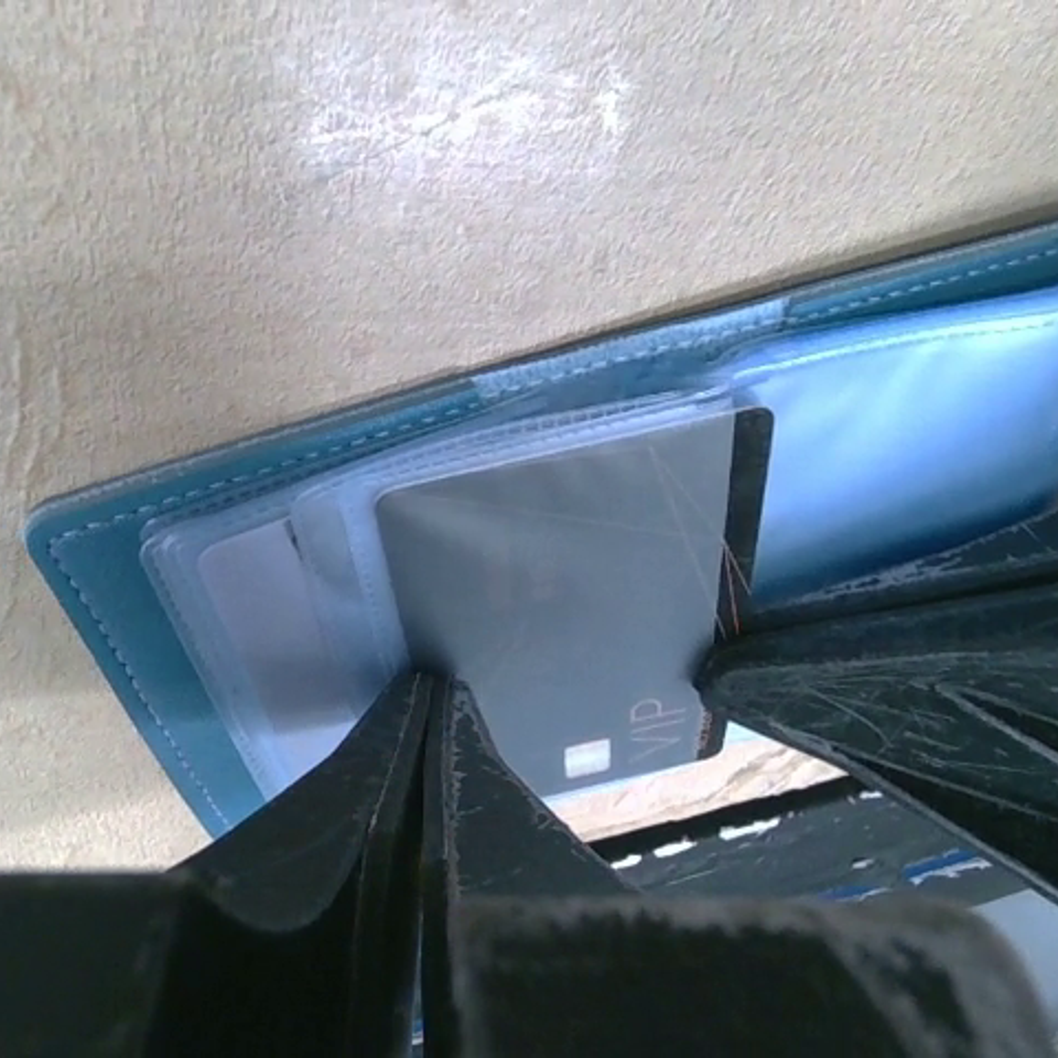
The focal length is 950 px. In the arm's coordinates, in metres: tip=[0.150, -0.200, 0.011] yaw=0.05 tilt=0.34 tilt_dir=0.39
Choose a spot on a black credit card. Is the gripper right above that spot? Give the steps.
Black credit card: pixel (571, 552)
Spot straight below the gripper: (412, 650)
Gap right in the image ≈ 0.021 m
Gap up in the image ≈ 0.024 m
Image right, in the arm's axes = (cos(yaw), sin(yaw)) = (cos(0.05), sin(0.05)) = (0.999, 0.050)
Image up, in the arm's axes = (-sin(yaw), cos(yaw)) = (-0.050, 0.999)
Move = gap right × image right + gap up × image up = 0.021 × (0.999, 0.050) + 0.024 × (-0.050, 0.999) = (0.020, 0.025) m
Goal = tip + move = (0.150, -0.200) + (0.020, 0.025) = (0.170, -0.175) m
Length of the move = √(0.020² + 0.025²) = 0.032 m
Lined up (within 0.02 m)? 0.032 ≥ 0.02, so no
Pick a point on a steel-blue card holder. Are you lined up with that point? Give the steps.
Steel-blue card holder: pixel (649, 358)
Spot straight below the gripper: (412, 650)
Gap right in the image ≈ 0.032 m
Gap up in the image ≈ 0.052 m
Image right, in the arm's axes = (cos(yaw), sin(yaw)) = (cos(0.05), sin(0.05)) = (0.999, 0.050)
Image up, in the arm's axes = (-sin(yaw), cos(yaw)) = (-0.050, 0.999)
Move = gap right × image right + gap up × image up = 0.032 × (0.999, 0.050) + 0.052 × (-0.050, 0.999) = (0.029, 0.054) m
Goal = tip + move = (0.150, -0.200) + (0.029, 0.054) = (0.179, -0.146) m
Length of the move = √(0.029² + 0.054²) = 0.061 m
Lined up (within 0.02 m)? 0.061 ≥ 0.02, so no
